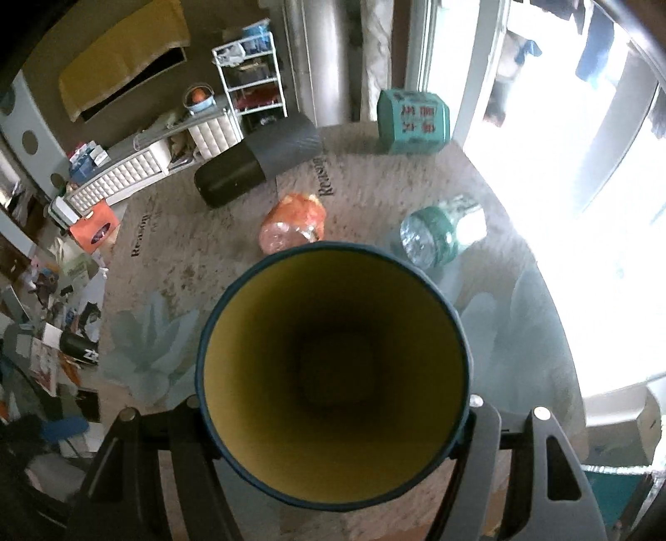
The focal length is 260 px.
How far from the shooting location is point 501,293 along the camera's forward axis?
0.255 meters

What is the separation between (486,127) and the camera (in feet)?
4.300

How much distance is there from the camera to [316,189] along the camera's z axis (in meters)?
0.332

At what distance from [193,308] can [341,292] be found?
0.788ft

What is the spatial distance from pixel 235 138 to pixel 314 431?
1704 millimetres

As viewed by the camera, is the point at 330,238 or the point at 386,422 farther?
the point at 330,238

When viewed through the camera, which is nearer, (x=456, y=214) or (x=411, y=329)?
(x=411, y=329)

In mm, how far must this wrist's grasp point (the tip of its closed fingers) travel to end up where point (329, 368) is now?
29

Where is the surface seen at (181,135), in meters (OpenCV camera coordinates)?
(-1.090, -1.053, 1.338)

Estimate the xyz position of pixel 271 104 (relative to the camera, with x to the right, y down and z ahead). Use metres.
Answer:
(-0.374, -1.045, 1.191)

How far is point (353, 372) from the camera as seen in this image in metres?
0.151

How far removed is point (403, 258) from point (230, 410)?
250 mm

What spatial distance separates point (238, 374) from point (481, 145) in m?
1.906

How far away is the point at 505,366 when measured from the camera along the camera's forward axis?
220mm

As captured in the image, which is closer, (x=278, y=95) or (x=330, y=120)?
(x=278, y=95)

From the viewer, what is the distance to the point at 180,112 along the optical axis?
45.75 inches

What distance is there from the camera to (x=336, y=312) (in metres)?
0.122

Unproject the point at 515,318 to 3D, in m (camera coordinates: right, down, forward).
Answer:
(0.208, 0.040, 0.241)

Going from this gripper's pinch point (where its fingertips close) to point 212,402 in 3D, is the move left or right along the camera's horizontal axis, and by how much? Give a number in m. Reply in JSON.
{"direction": "left", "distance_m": 0.035}

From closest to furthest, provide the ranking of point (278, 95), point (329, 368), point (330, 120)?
point (329, 368)
point (278, 95)
point (330, 120)

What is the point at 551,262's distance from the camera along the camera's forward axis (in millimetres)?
597

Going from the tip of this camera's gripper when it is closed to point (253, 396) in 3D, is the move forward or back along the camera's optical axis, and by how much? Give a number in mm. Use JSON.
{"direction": "back", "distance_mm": 44}

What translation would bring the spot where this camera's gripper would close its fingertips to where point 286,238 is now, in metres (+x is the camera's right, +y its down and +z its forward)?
(-0.049, -0.081, 0.114)

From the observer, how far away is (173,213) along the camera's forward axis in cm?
33.9

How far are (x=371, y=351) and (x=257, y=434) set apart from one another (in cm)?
9.4

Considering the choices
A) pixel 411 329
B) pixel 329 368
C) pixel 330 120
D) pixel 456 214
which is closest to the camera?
pixel 411 329
